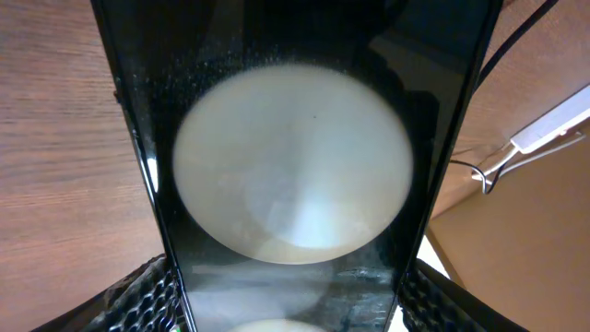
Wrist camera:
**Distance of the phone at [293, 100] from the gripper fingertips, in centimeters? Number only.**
5.7

